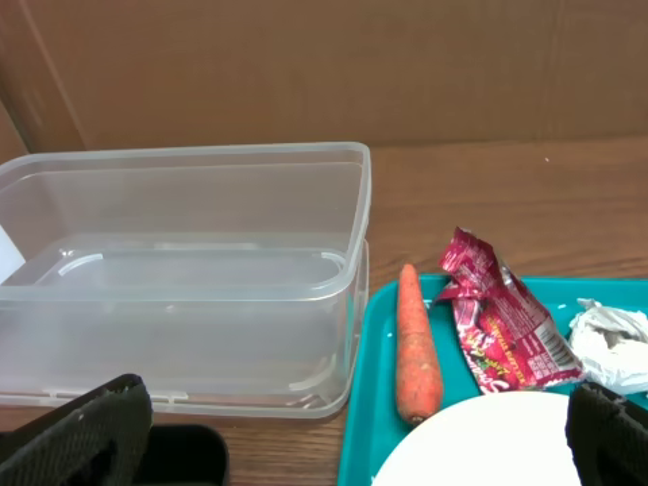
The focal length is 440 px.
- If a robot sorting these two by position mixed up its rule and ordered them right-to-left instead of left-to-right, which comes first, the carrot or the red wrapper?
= the red wrapper
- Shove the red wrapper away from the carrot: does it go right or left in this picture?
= right
